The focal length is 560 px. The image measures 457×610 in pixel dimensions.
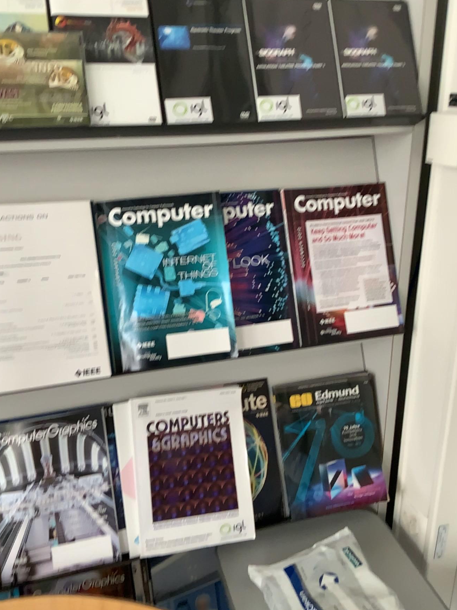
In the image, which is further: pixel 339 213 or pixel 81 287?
pixel 339 213

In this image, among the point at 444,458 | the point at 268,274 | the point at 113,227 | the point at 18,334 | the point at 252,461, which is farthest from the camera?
the point at 252,461

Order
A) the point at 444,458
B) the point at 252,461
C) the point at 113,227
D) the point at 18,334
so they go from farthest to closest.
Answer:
the point at 252,461 → the point at 444,458 → the point at 113,227 → the point at 18,334

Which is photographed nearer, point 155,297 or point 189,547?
point 155,297

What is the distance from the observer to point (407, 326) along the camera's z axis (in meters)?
1.08

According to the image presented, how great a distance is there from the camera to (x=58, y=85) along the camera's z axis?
28.7 inches

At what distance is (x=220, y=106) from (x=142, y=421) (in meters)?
0.57

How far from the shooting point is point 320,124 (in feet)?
2.83

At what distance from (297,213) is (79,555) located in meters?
0.71

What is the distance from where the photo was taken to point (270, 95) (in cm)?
81

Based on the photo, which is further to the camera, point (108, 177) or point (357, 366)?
point (357, 366)

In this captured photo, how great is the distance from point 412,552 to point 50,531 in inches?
27.4

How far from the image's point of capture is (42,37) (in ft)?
2.39

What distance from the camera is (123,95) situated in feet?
2.50

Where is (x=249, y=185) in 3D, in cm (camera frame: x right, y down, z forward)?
(4, -21, 96)

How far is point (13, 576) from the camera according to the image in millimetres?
963

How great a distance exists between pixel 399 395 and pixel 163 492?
530mm

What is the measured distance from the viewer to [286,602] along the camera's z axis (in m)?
0.93

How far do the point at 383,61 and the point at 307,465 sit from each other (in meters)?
0.74

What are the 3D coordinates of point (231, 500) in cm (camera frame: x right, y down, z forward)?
(1, 36, 105)

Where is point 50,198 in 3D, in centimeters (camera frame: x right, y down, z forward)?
(-28, -17, 87)

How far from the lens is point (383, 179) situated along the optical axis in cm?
101

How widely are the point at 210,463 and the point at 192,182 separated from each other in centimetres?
51
